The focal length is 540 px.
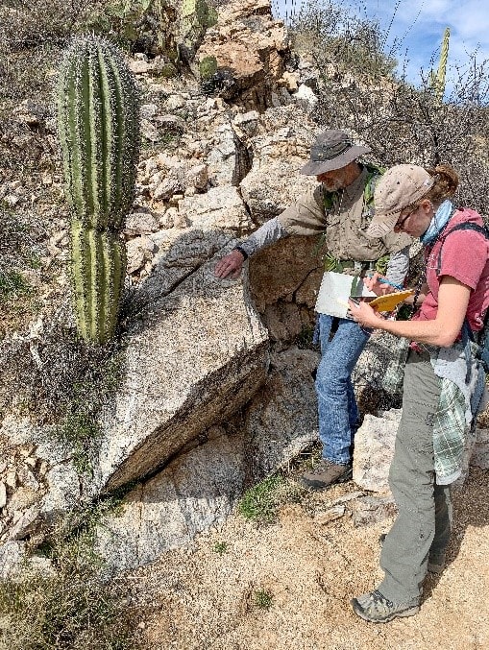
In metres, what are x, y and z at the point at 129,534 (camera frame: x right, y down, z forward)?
(-0.66, 1.20, 3.09)

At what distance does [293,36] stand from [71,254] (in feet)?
21.2

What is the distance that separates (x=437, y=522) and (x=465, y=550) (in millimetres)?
533

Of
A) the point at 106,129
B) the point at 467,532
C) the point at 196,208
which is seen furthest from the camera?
the point at 196,208

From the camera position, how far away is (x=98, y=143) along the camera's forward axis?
2.85 meters

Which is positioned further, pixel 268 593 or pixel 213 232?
pixel 213 232

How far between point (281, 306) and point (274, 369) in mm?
623

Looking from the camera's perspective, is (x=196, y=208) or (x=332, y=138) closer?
(x=332, y=138)

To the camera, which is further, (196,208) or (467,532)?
(196,208)

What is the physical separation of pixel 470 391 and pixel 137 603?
2.05 meters

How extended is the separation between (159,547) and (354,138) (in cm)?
418

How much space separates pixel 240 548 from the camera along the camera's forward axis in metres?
3.24

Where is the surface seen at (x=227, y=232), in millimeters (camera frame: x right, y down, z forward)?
(-123, -657, 3832)

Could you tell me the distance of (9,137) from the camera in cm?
468

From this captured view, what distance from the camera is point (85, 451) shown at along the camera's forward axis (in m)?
3.08

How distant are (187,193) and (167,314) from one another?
1.32m

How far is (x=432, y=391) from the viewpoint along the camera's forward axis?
8.31ft

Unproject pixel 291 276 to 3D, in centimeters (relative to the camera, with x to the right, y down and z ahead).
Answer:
(38, -39, 437)

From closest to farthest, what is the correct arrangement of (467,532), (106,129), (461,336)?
(461,336) → (106,129) → (467,532)

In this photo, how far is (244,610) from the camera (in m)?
2.92

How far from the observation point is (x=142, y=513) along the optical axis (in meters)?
3.18

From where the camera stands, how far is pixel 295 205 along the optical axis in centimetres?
341

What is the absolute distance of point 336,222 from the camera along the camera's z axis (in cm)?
325
